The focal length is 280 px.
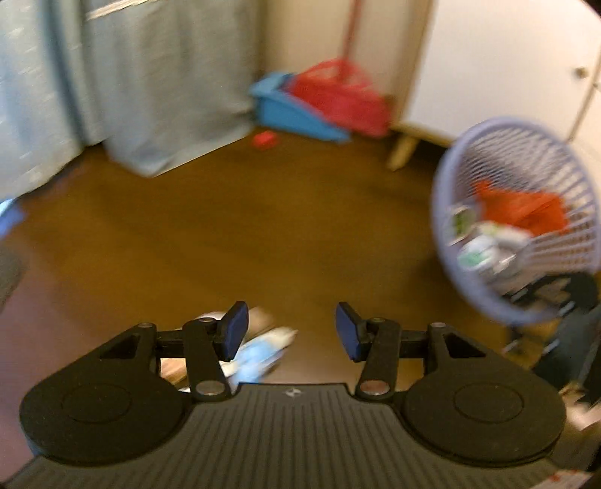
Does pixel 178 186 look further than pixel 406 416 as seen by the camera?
Yes

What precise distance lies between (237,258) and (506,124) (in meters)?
0.400

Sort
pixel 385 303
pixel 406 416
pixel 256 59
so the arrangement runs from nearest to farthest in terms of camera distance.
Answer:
pixel 406 416 → pixel 385 303 → pixel 256 59

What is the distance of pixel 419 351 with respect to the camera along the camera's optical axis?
3.49 inches

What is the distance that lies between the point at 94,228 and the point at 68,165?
0.320 metres

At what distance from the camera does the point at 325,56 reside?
2.245ft

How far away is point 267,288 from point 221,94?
415mm

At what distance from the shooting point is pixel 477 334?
342 millimetres

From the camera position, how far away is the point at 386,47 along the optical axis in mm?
604

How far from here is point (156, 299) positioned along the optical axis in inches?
13.88

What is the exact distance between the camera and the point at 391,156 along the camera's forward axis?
61.9cm

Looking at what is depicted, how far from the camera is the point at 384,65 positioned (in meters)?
0.645

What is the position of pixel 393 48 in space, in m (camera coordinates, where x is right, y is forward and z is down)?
(0.267, 0.600, -0.534)

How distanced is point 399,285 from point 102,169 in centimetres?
67.4

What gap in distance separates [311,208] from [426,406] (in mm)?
444

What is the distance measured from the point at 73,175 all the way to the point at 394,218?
0.747 metres

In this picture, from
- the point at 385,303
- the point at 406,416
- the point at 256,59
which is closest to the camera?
the point at 406,416

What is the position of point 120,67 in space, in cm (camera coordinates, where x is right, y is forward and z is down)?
(-31.3, 35.1, -31.2)

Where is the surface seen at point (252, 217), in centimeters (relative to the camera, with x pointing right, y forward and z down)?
(-7.4, 46.0, -4.2)

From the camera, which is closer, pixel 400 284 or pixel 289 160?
pixel 400 284

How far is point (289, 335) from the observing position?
0.338 meters

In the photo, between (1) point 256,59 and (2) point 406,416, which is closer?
(2) point 406,416

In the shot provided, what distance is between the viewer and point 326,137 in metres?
0.635
